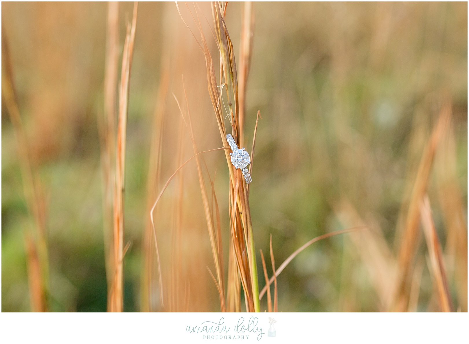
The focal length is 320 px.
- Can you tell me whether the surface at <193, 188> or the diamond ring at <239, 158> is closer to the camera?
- The diamond ring at <239, 158>
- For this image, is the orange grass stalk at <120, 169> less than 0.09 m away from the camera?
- No
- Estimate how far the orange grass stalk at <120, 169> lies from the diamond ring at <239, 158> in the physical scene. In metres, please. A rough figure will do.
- Approx. 0.05 m
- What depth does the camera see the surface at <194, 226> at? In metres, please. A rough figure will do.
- Approx. 0.17 m
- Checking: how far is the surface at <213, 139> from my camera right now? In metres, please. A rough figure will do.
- Approx. 0.17 m
